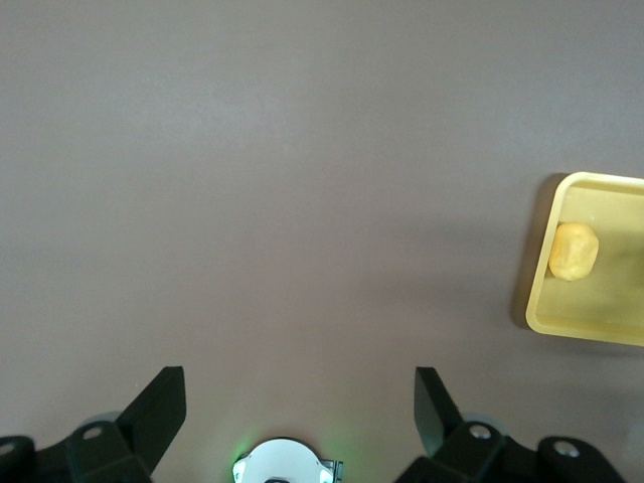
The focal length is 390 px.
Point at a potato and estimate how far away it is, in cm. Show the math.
Pixel: (576, 244)
Edges: (567, 279), (581, 224)
Span in the image = √((581 − 567)² + (279 − 224)²) = 57 px
Physical span ≈ 8.6 cm
Distance = focal length × physical span ÷ span in the image = 390 × 8.6 ÷ 57 = 58.8 cm
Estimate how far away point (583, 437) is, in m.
0.673
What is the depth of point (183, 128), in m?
0.614
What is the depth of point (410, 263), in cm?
63.4
